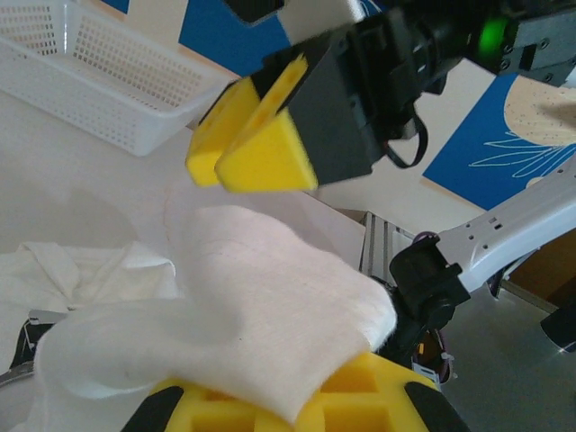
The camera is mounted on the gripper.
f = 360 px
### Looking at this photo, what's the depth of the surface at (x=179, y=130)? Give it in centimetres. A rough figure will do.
67

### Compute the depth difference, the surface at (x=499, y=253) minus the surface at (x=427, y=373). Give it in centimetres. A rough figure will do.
-10

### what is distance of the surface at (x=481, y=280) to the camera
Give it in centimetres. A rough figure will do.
39

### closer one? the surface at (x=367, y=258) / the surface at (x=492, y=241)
surface at (x=492, y=241)

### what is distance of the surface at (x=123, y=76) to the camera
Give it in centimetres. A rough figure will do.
70

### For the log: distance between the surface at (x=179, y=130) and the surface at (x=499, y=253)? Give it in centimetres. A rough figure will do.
56

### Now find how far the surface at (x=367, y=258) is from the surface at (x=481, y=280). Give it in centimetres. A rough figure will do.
24

